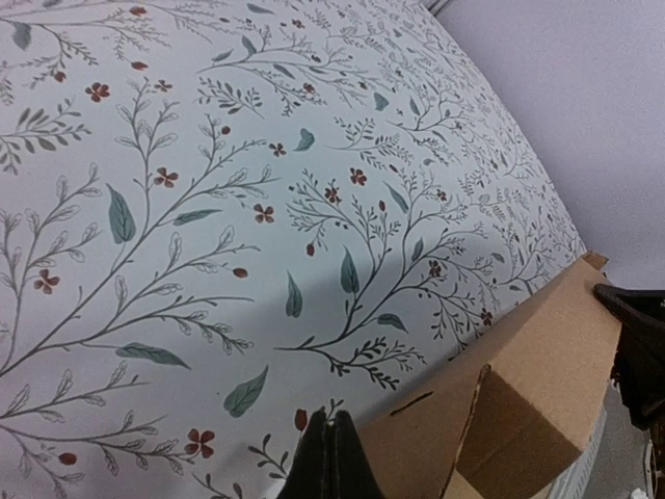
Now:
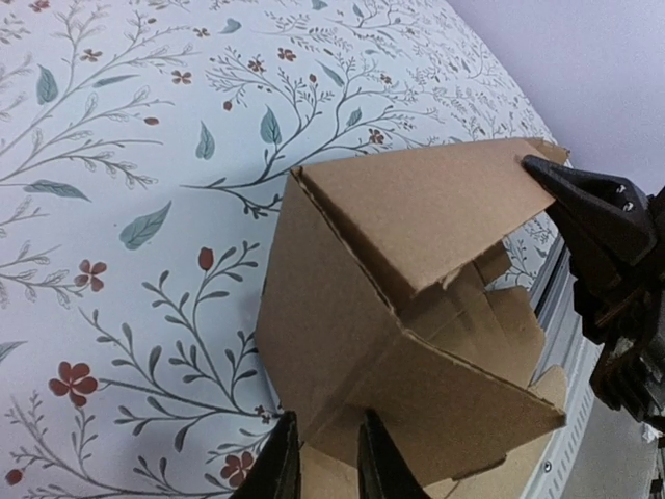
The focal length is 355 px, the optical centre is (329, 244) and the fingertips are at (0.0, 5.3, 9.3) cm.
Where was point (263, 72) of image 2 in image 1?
[339, 202]
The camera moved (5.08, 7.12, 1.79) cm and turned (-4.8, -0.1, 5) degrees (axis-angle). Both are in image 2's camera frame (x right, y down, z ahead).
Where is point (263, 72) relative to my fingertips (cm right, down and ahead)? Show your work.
Match in image 1: (339, 202)
Lens distortion: too large to triangulate
Estimated depth ≈ 22.8 cm
Right of the camera ≈ -4.7 cm
Down from the camera ≈ -12.2 cm
Offset = (right, down, depth) - fingertips = (-4.7, -12.2, 22.8) - (0.0, 5.3, 9.3) = (-4.7, -17.5, 13.5) cm
Would closing now pinch that exact spot? no
